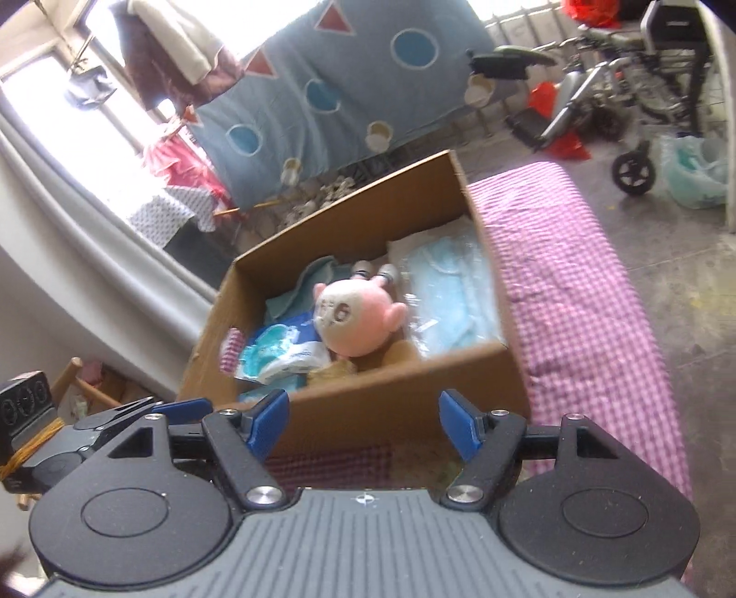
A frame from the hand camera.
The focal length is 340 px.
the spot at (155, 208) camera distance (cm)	128
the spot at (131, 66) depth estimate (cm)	80
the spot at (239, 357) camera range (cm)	45
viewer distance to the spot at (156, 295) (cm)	109
